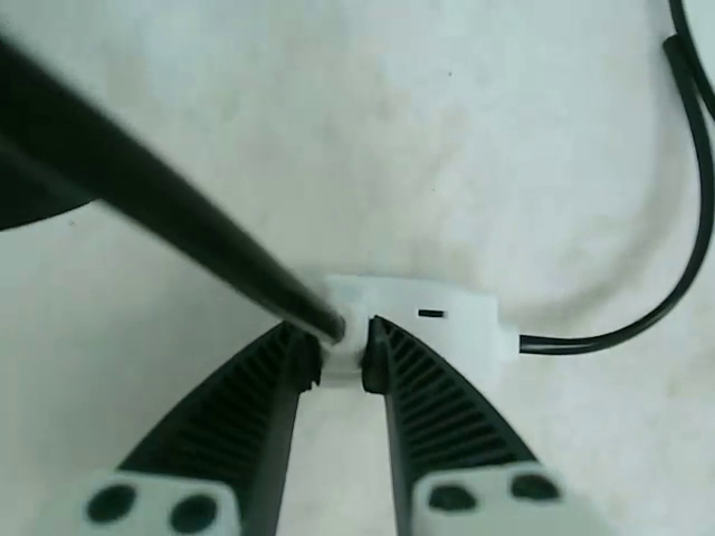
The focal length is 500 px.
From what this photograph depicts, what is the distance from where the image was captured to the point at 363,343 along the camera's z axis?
130 millimetres

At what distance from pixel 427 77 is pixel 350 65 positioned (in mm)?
22

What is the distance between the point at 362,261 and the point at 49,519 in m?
0.093

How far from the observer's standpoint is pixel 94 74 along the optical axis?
0.455 feet

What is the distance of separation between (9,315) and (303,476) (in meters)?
0.091

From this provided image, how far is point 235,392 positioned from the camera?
0.331ft

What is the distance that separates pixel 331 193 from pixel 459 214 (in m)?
0.038

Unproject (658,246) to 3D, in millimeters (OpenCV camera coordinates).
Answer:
(86, -7, 150)

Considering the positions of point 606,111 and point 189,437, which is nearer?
point 189,437

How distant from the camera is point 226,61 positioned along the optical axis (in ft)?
0.464

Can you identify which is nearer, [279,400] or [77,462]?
[279,400]

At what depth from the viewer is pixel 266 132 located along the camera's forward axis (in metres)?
0.142

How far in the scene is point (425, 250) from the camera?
146 mm

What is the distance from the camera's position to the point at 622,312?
0.149 m

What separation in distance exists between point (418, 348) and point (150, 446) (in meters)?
0.059

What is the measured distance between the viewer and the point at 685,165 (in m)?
0.151

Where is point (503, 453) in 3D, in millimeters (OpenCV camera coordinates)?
(23, 32, 87)

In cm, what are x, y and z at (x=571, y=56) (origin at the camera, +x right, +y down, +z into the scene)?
(5.9, -6.2, 14.9)

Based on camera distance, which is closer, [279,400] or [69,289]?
[279,400]

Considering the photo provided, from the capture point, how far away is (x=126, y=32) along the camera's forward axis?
0.139 metres
